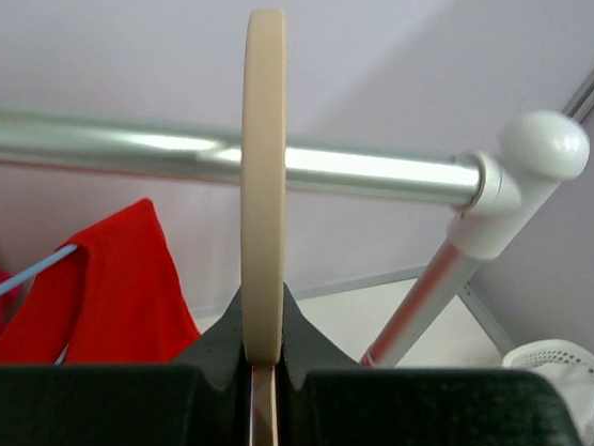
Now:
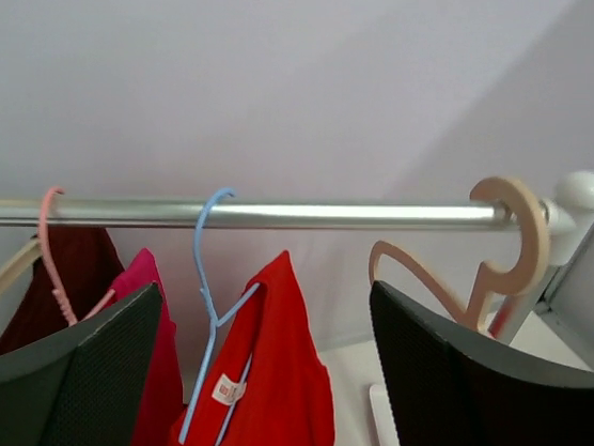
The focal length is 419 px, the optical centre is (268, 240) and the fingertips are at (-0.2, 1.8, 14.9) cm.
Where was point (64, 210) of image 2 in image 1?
out of view
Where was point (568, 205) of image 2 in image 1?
[517, 166]
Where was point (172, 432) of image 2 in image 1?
out of view
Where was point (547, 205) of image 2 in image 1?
[483, 164]
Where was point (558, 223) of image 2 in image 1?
[497, 195]
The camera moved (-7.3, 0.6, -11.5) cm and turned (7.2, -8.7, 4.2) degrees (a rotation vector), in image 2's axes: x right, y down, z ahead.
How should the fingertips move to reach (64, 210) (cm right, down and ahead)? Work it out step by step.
In image 1: out of view, so can't triangulate
Estimated depth ≈ 24.5 cm
Right of the camera = (x − centre x) × depth / focal length = (64 − 268) × 24.5 / 419 = -11.9 cm
Down from the camera = (y − centre y) × depth / focal length = (210 − 240) × 24.5 / 419 = -1.8 cm
From the fingertips = (right, down, depth) − fingertips = (-11.9, -1.8, 24.5) − (-0.2, 1.8, 14.9) = (-11.7, -3.6, 9.6) cm
If I closed now, would that point be between the fingertips? no
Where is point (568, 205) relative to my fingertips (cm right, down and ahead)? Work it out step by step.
In image 1: (517, 166)
Lens distortion: small, but the point shifts too little to triangulate reliably
Estimated depth ≈ 25.6 cm
Right of the camera ≈ 18.6 cm
Down from the camera ≈ -2.2 cm
From the fingertips = (right, down, depth) − fingertips = (18.6, -2.2, 25.6) − (-0.2, 1.8, 14.9) = (18.8, -4.0, 10.7) cm
If I closed now, would that point be between the fingertips? no
